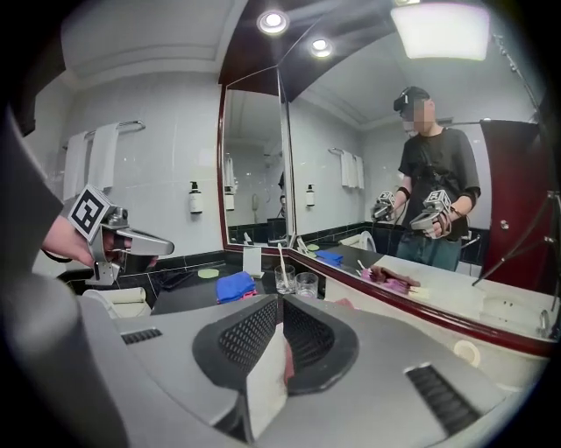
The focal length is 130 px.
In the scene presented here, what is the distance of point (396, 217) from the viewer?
124.9cm

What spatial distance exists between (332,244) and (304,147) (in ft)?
2.702

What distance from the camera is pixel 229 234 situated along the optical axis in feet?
2.363

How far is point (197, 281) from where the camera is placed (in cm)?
55.8

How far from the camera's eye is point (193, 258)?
649 millimetres

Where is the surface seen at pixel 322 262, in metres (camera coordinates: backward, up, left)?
(-0.431, -0.122, -0.137)

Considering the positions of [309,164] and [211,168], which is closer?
[211,168]

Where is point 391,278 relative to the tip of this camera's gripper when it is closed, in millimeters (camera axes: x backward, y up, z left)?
(-216, -106, -345)

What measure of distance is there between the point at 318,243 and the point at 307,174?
574mm

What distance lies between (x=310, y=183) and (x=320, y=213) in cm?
26.9

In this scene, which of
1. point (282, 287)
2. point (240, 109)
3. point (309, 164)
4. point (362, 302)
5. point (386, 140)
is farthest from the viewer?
point (386, 140)

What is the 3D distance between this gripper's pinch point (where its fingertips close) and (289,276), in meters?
0.384

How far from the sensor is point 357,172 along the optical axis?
1.277 meters

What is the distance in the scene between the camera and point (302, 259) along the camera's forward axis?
1.690 feet

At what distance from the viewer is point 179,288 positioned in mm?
481

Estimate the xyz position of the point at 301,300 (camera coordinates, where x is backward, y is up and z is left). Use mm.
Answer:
(-94, -57, -15)

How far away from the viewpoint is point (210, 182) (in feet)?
2.138

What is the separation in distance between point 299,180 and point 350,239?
89.6 cm

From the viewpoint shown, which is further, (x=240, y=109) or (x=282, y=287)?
(x=240, y=109)

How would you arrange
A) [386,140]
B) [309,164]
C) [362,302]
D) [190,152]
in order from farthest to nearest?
[386,140] → [309,164] → [190,152] → [362,302]

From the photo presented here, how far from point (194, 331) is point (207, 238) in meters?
0.742

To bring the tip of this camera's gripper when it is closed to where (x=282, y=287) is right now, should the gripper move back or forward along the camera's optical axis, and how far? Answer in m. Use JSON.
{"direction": "forward", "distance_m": 0.375}

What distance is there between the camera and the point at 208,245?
0.687m

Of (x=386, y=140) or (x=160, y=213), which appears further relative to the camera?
(x=386, y=140)

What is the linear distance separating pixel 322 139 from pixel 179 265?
1.455 meters

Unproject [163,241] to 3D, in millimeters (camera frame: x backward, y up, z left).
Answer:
(-185, -26, 208)

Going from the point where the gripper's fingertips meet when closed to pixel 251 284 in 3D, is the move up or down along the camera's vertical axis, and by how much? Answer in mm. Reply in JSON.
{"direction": "down", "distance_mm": 169}
